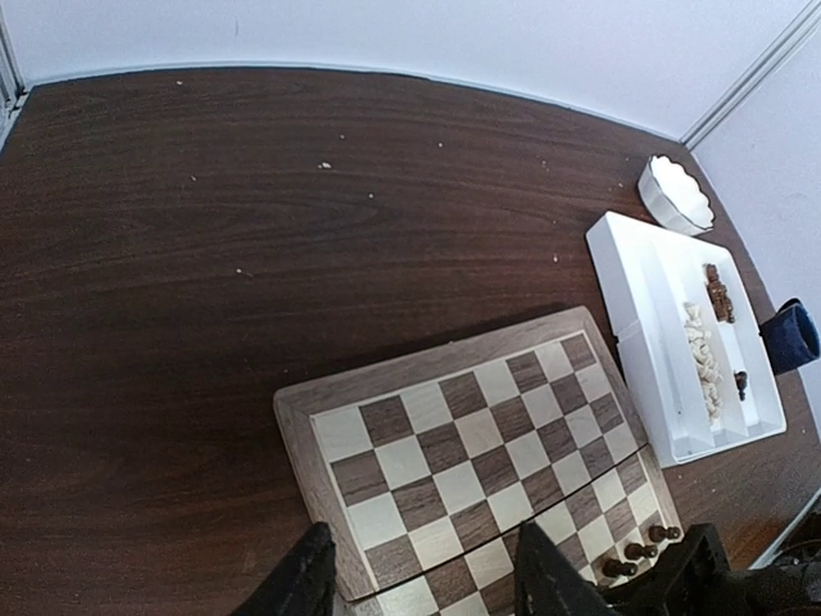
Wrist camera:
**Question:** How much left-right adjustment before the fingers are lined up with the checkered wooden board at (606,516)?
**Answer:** Roughly 146 mm right.

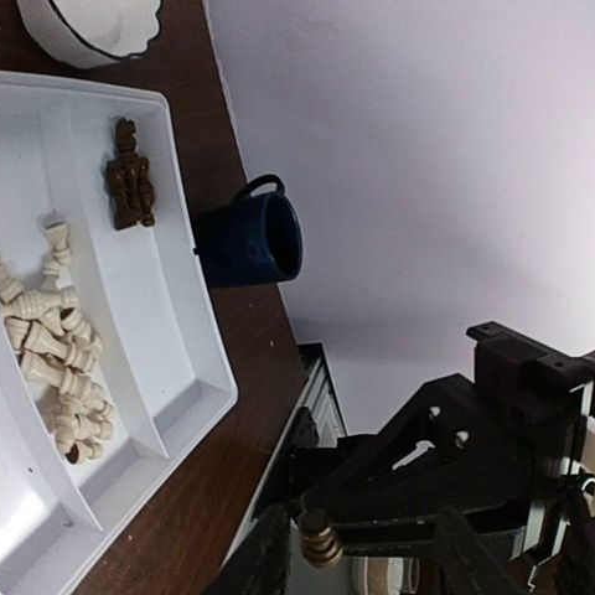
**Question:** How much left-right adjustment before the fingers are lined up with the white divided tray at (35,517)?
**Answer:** Roughly 193 mm left.

